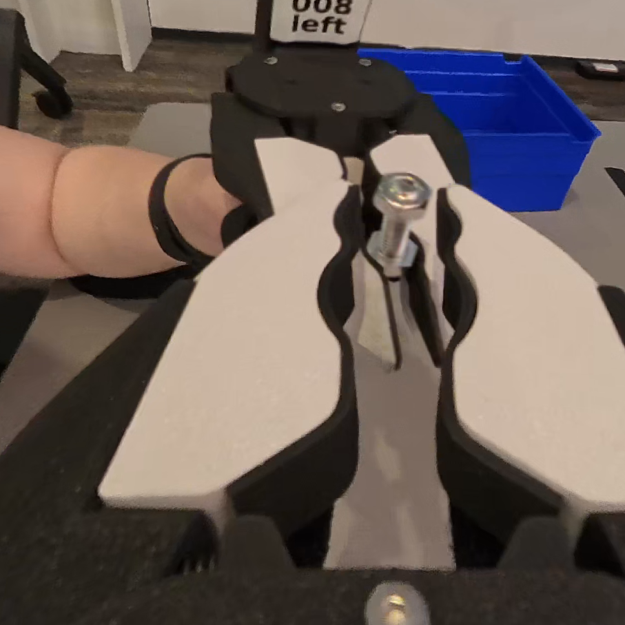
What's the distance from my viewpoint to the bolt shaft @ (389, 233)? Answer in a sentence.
The bolt shaft @ (389, 233) lies at roughly 14.5 cm from the camera.
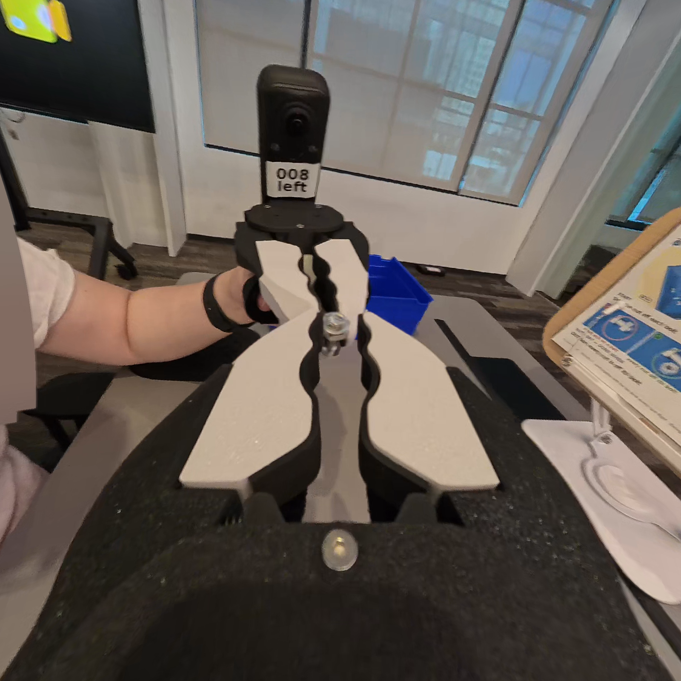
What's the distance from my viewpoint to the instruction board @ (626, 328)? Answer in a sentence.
The instruction board @ (626, 328) lies at roughly 35.2 cm from the camera.
